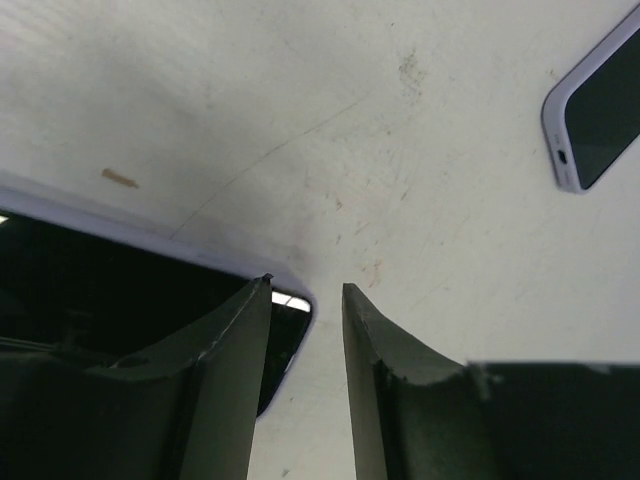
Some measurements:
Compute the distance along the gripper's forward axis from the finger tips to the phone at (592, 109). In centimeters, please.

12.7

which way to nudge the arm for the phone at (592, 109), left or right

right

